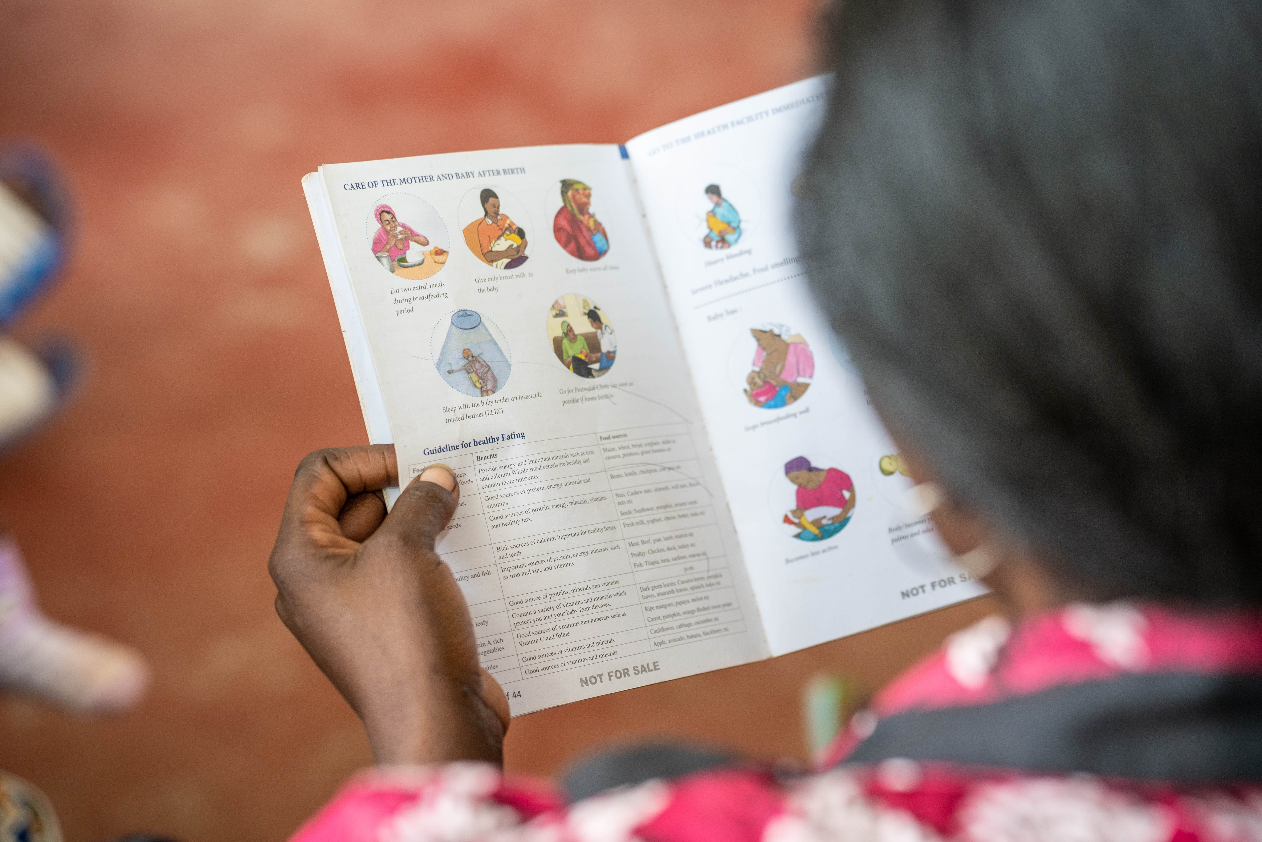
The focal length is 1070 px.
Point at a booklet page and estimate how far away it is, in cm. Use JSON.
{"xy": [784, 380], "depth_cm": 39.9}
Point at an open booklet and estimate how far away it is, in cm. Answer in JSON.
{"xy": [626, 400], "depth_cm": 38.9}
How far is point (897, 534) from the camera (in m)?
0.40
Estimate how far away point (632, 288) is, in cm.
39.8
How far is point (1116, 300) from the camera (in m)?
0.20
